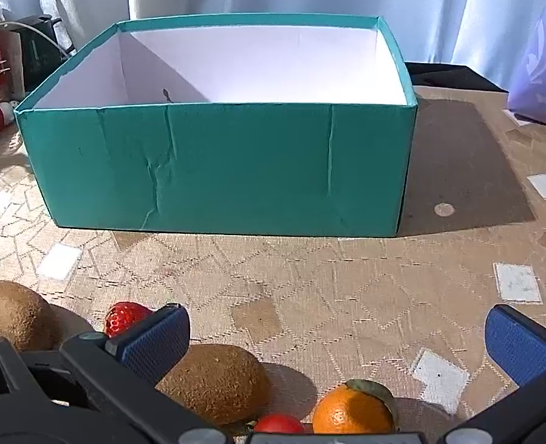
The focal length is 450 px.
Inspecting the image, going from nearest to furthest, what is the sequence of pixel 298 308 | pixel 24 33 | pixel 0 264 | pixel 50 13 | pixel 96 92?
pixel 298 308, pixel 0 264, pixel 96 92, pixel 24 33, pixel 50 13

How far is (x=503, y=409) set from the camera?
6.0 cm

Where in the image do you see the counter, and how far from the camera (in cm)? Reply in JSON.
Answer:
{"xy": [543, 277], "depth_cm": 29.3}

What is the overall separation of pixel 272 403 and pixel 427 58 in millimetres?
575

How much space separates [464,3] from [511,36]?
0.088 metres

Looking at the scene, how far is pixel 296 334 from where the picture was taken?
0.908 feet

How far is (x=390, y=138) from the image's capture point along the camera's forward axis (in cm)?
27.8

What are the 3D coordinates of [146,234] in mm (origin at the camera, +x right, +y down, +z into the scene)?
(-101, 11, 351)

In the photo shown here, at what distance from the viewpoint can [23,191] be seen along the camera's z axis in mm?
404

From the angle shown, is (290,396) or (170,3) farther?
(170,3)

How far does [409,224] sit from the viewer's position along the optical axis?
1.135 feet

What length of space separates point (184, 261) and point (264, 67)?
24.2 centimetres

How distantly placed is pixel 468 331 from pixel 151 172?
0.240 meters

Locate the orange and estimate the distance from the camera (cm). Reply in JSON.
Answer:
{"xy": [353, 410], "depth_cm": 19.5}

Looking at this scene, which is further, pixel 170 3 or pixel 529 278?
pixel 170 3

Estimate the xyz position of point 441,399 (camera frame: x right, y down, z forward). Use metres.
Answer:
(0.094, 0.103, 0.234)

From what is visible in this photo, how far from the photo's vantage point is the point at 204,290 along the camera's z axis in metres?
0.307

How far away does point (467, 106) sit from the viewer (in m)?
0.492

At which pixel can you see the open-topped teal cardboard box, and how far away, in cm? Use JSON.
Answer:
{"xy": [221, 167], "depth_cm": 30.4}

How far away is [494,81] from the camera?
62.6cm
